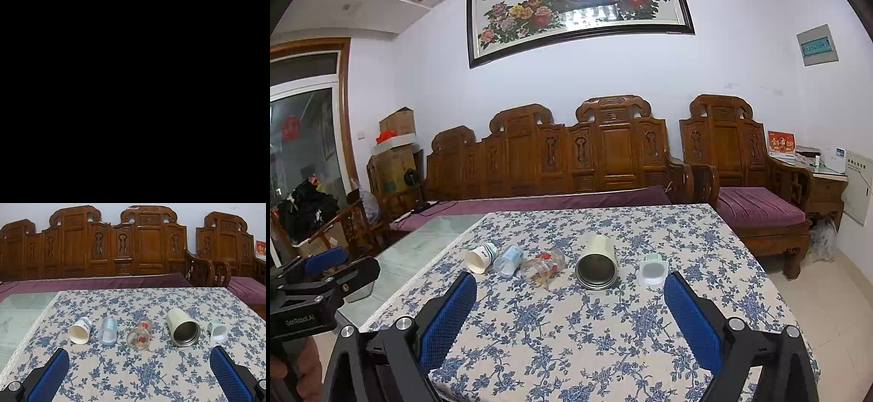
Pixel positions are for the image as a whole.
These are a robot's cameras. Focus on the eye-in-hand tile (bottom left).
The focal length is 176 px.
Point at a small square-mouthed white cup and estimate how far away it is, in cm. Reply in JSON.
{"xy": [216, 330], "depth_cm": 53.9}
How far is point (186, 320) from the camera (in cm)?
50.5
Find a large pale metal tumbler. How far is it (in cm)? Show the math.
Location: (182, 329)
Endpoints: (168, 330), (197, 323)
Size in the image = √((197 - 168)² + (330 - 323)²) = 30 px
True size ≈ 9.4 cm
Distance from the camera = focal length × true size / size in the image = 176 × 9.4 / 30 = 55.1 cm
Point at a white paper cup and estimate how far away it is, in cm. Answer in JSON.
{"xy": [80, 330], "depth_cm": 52.4}
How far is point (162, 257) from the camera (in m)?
1.582
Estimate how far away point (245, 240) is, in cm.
156.7
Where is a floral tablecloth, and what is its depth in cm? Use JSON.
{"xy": [141, 384], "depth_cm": 39.6}
